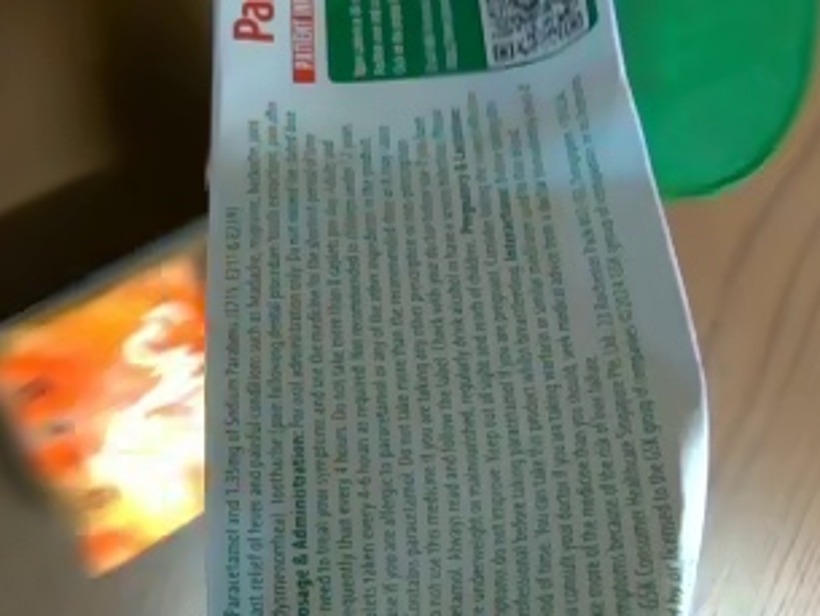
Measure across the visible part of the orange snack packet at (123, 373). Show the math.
Actual size ≈ 5.3 cm
Opposite edges: (80, 291), (197, 515)
Size in pixels = √((197 − 80)² + (515 − 291)²) = 253 px
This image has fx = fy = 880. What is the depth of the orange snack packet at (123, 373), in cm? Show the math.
Distance = focal length × actual size ÷ size in pixels = 880 × 5.3 ÷ 253 = 18.4 cm
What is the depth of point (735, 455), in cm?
29.4
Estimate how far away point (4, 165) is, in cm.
18.1
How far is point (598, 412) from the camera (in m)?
0.085
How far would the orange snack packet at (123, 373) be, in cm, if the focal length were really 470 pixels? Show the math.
Distance = focal length × actual size ÷ size in pixels = 470 × 5.3 ÷ 253 = 9.8 cm
